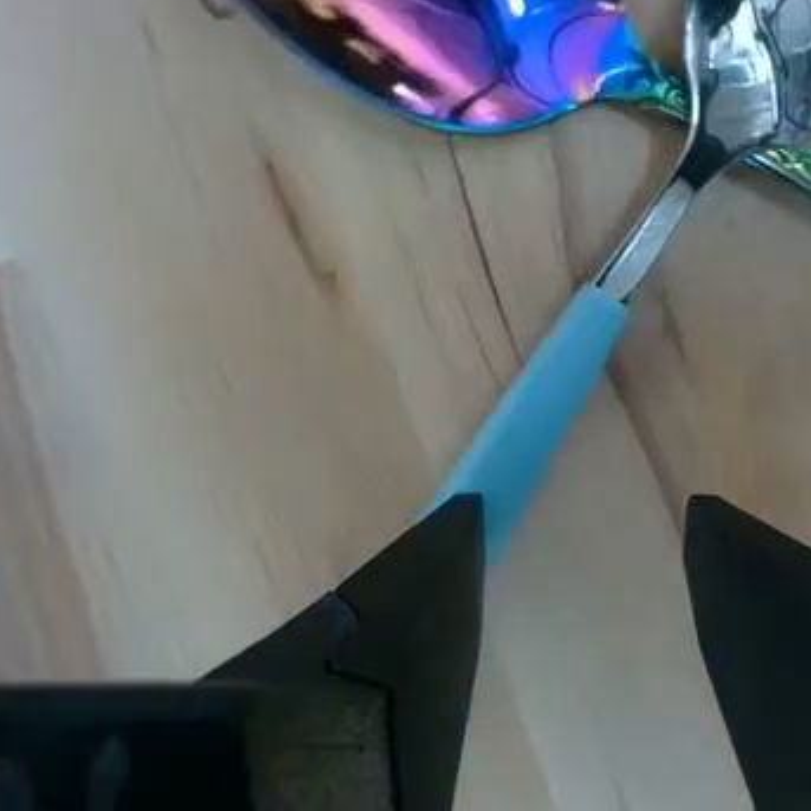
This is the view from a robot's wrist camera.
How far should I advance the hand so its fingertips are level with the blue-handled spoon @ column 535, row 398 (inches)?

0.4in

